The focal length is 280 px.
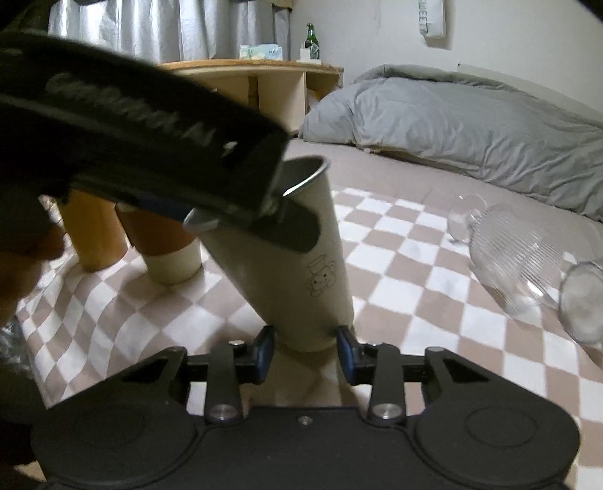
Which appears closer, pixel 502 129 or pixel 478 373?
pixel 478 373

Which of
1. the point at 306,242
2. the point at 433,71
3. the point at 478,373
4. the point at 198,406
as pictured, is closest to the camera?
the point at 478,373

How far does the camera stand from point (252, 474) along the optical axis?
0.125 ft

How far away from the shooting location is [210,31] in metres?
0.81

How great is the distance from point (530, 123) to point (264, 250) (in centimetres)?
107.5

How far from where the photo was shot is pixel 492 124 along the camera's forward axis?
0.69m

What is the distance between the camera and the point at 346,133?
915 mm

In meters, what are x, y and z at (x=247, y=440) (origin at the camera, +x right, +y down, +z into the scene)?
(-0.012, 0.036, 0.047)

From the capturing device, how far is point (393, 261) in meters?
0.26

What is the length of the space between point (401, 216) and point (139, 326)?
1.031ft

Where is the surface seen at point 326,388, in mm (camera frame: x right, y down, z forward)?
(12, 77, 158)

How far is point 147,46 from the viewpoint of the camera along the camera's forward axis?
0.64 metres

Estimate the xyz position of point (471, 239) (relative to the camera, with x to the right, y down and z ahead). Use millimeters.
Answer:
(158, -21, 238)

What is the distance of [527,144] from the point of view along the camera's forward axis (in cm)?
63.6

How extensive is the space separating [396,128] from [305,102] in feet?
1.42

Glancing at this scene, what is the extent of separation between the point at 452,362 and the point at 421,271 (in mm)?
184

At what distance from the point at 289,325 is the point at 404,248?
7.49 inches

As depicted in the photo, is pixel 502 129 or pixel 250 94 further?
pixel 250 94

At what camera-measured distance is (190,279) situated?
0.808 ft

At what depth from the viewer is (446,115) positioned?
75.4 centimetres

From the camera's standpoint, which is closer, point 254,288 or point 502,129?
point 254,288

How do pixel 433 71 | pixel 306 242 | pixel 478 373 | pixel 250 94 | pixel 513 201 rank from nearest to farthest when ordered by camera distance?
pixel 478 373
pixel 306 242
pixel 513 201
pixel 433 71
pixel 250 94

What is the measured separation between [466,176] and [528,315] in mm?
722
